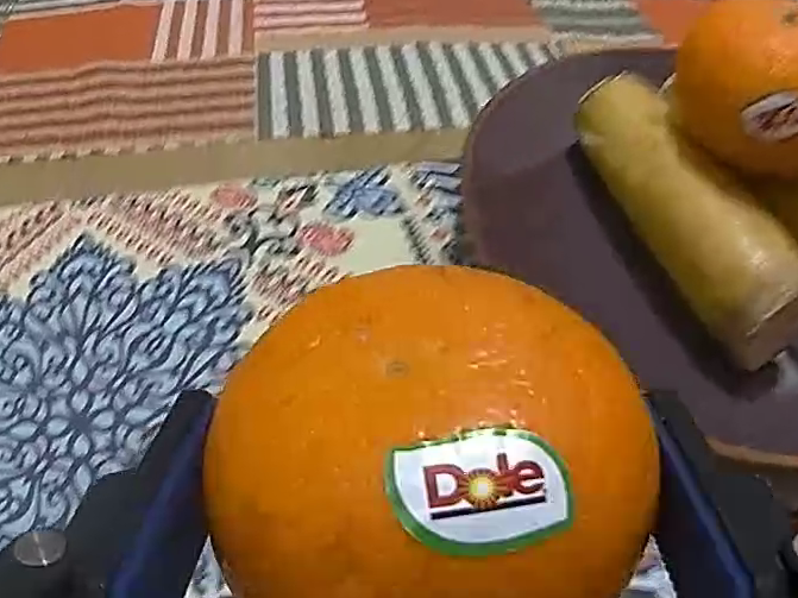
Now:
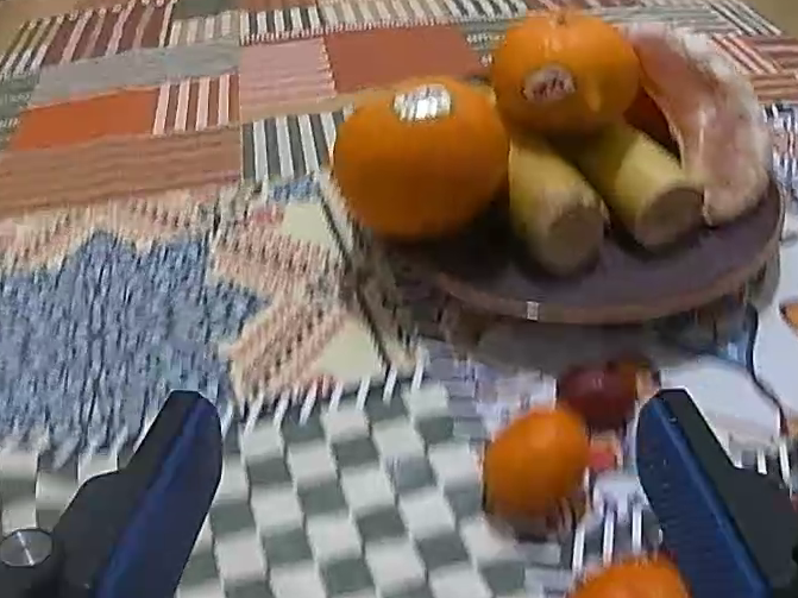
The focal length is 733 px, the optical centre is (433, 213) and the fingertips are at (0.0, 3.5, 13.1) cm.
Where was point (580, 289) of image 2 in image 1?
[784, 400]
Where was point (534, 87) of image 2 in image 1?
[758, 116]
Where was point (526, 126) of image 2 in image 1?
[718, 159]
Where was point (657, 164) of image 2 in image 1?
out of view
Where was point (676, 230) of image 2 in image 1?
out of view
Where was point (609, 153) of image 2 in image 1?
out of view
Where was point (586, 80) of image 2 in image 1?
out of view
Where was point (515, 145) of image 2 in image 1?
[700, 182]
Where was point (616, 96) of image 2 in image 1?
out of view
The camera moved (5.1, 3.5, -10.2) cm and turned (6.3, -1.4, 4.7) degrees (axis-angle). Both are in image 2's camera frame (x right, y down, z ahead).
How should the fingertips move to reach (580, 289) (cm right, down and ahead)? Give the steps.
Match in image 1: (784, 400)
Lens distortion: too large to triangulate
Depth ≈ 28.2 cm
Right of the camera ≈ 5.8 cm
Down from the camera ≈ 3.0 cm
Offset = (right, down, depth) − fingertips = (5.8, 3.0, 28.2) − (0.0, 3.5, 13.1) = (5.8, -0.5, 15.1) cm
Is that point where the fingertips would close? no
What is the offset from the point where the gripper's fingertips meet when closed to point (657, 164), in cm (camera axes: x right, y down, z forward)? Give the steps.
Match in image 1: out of view, so can't triangulate
Depth ≈ 29.7 cm
Right of the camera ≈ 9.4 cm
Down from the camera ≈ -2.0 cm
Offset = (right, down, depth) − fingertips = (9.4, -2.0, 29.7) − (0.0, 3.5, 13.1) = (9.4, -5.5, 16.6) cm
Is that point where the fingertips would close? no
